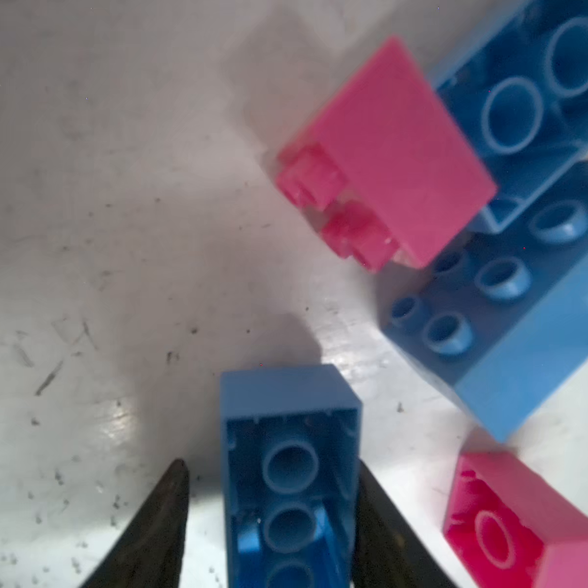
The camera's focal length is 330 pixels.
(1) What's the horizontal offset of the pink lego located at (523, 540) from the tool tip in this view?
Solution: 70 mm to the right
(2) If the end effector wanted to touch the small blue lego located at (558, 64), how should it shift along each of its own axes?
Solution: 62 mm to the right / 96 mm up / 19 mm forward
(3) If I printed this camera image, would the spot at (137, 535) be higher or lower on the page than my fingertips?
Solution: lower
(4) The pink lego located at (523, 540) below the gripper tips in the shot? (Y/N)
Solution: Y
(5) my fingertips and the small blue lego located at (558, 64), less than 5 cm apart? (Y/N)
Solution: N
